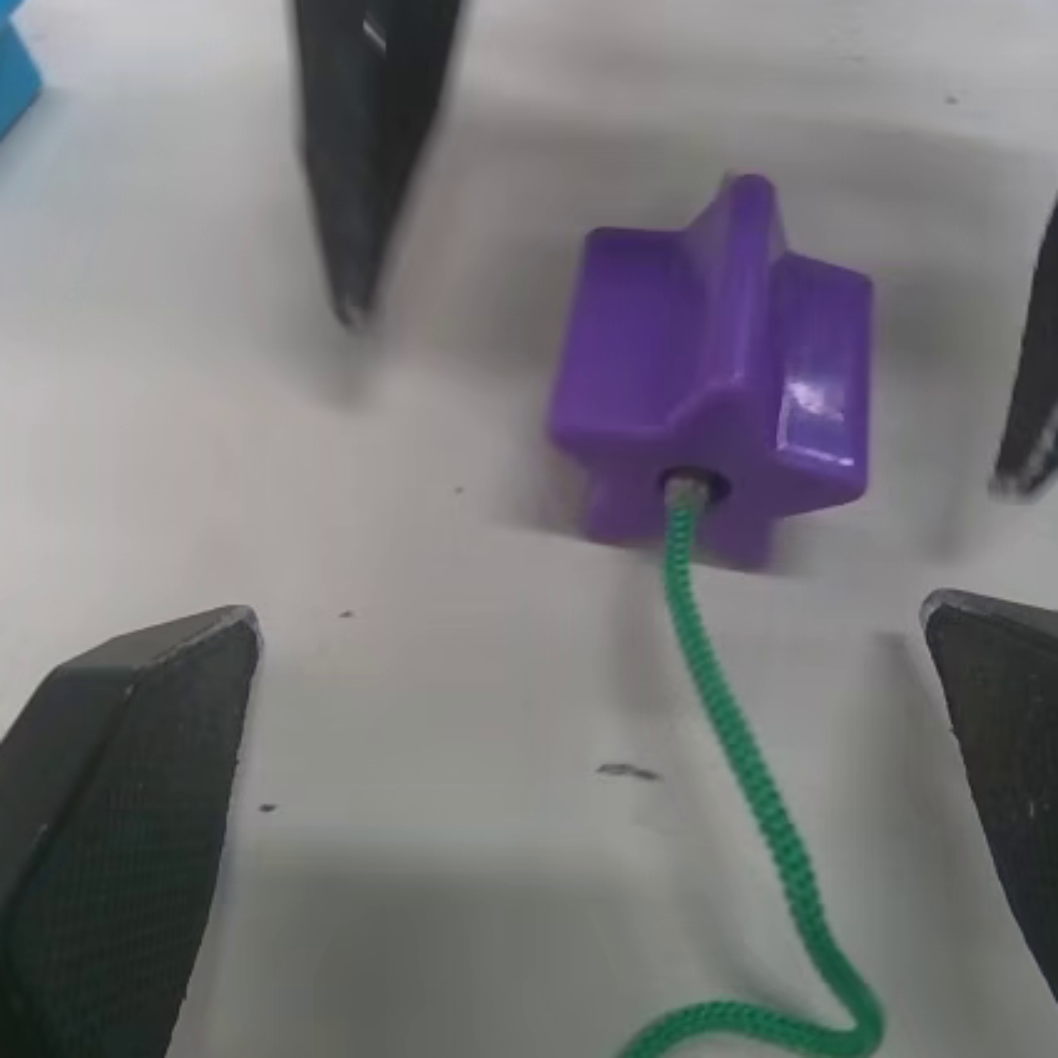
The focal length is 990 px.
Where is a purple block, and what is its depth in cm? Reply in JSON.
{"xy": [718, 347], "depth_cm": 9.3}
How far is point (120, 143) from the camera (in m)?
0.15
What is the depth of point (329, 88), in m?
0.10
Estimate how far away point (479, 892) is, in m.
0.10
